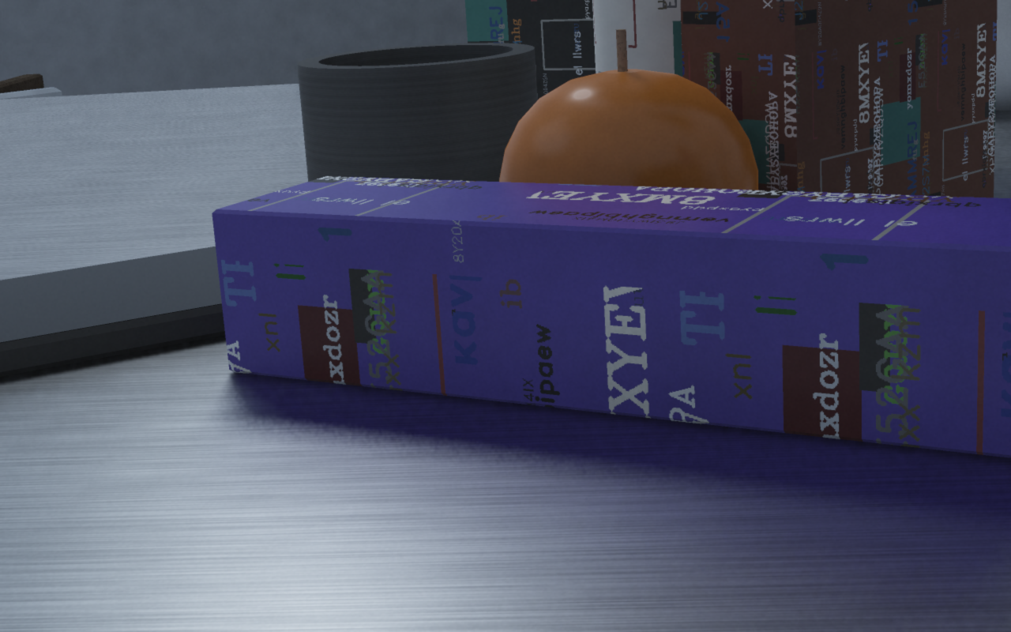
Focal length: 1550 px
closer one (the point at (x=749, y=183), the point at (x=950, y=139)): The point at (x=749, y=183)
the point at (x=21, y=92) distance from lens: 1.893 m
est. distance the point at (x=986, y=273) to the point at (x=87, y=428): 0.184 m
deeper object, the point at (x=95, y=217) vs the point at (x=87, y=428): The point at (x=95, y=217)
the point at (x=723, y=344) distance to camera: 0.297 m
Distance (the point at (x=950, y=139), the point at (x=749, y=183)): 0.090 m
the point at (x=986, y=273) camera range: 0.269 m
